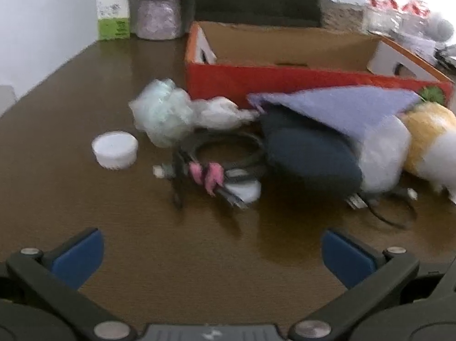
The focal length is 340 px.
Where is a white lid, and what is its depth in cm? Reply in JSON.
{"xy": [115, 150], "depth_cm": 30.3}
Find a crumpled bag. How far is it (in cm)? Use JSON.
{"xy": [166, 114], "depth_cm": 30.7}
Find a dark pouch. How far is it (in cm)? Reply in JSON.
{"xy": [308, 156], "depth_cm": 24.2}
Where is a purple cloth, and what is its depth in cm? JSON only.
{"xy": [336, 105], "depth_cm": 27.2}
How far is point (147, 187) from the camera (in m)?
0.287
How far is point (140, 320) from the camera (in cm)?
18.0
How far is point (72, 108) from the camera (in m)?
0.417
